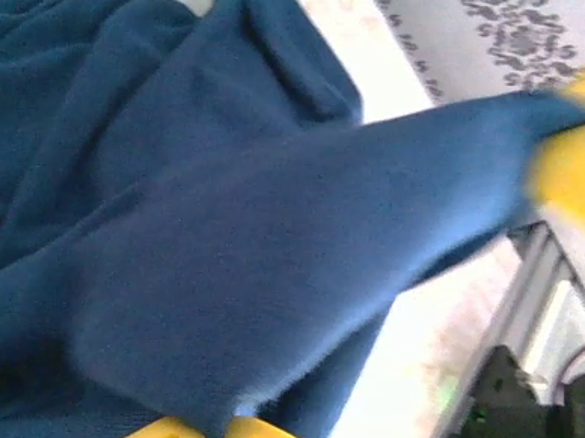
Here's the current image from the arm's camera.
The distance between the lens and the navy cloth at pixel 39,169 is 25 cm.
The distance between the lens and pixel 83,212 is 26 cm.
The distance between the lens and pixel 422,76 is 71 cm.
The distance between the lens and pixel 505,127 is 14 cm.
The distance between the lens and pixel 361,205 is 11 cm.
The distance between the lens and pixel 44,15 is 29 cm.
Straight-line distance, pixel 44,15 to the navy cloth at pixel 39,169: 9 cm.
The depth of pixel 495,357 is 53 cm.
